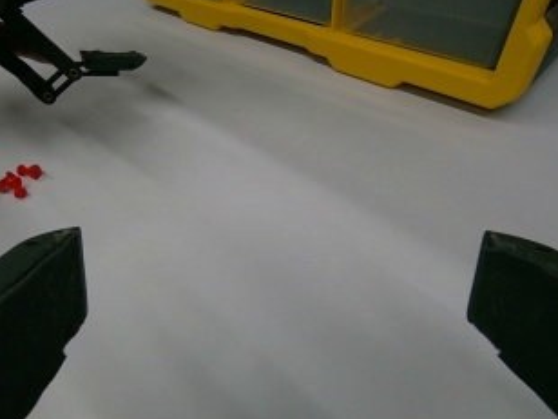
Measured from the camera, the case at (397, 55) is 27.5 centimetres away.
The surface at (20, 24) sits 21.2 centimetres from the camera.
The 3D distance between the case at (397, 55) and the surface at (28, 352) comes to 27.7 centimetres.
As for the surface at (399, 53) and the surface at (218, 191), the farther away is the surface at (399, 53).
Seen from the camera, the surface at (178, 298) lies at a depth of 17.5 centimetres.
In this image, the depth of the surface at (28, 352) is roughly 6.2 centimetres.
